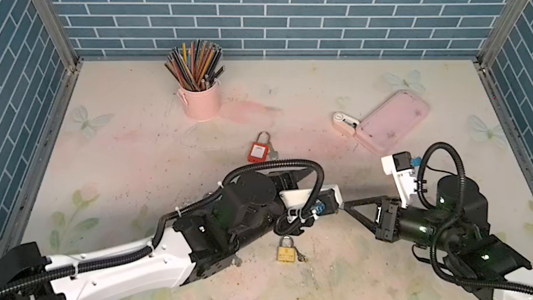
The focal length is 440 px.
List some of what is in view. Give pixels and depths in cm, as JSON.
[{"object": "pink pencil cup", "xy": [200, 105], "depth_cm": 104.3}, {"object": "coloured pencils bundle", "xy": [196, 65], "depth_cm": 105.4}, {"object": "pink case", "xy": [401, 111], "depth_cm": 110.2}, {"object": "white small device", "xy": [338, 117], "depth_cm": 108.0}]
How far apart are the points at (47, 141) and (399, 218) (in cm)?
87.7
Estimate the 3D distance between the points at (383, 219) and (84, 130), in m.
0.743
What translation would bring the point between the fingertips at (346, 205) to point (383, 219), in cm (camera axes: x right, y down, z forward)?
5.1, 0.9, -5.6
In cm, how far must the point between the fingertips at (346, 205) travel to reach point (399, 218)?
10.3
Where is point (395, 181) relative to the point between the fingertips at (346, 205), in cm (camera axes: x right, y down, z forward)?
7.1, -5.3, -5.5
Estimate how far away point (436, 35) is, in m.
1.219
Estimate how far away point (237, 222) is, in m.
0.598
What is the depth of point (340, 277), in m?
0.859
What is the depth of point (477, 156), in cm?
105.4
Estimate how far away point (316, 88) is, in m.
1.182
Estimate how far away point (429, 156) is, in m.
0.700
